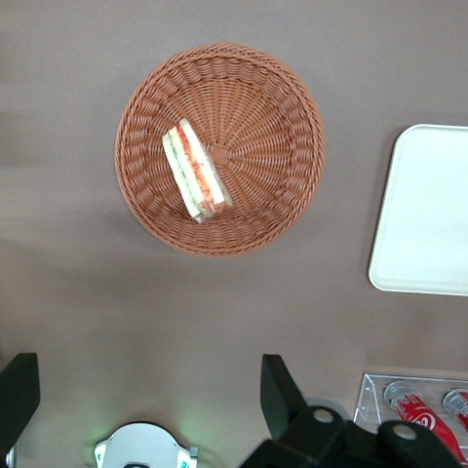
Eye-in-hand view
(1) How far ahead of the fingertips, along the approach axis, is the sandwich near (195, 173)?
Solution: 0.354 m
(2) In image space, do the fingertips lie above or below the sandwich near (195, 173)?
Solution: Below
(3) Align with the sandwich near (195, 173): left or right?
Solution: Right
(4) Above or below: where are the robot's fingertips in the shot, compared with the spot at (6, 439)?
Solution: Above
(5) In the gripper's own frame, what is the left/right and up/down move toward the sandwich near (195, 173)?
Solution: Right: 0.033 m / up: 0.082 m
